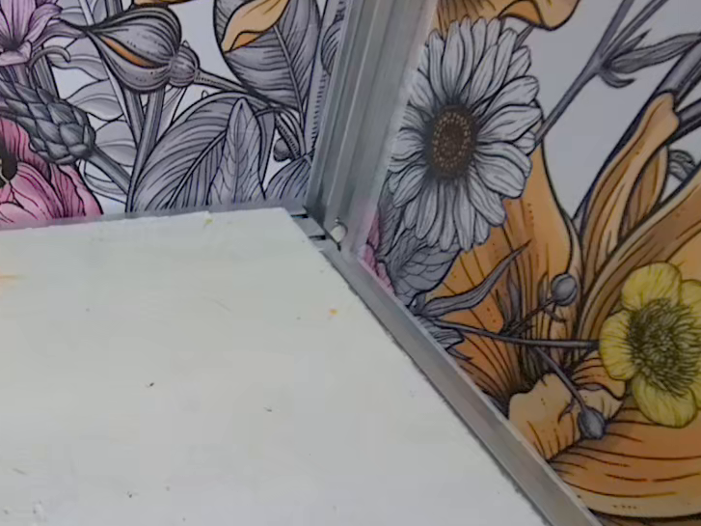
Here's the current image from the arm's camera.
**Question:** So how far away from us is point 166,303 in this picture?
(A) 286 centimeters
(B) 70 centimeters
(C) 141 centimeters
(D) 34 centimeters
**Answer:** D

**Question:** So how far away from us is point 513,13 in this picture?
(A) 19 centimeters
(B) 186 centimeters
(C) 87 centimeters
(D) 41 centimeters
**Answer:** D

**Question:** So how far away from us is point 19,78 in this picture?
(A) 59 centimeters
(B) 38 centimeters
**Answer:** B

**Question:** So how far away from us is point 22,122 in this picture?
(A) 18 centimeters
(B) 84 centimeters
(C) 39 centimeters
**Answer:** C

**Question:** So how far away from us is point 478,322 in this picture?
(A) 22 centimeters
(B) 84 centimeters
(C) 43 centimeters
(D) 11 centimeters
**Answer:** C

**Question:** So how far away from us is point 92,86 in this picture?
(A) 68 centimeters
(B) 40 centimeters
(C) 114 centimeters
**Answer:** B

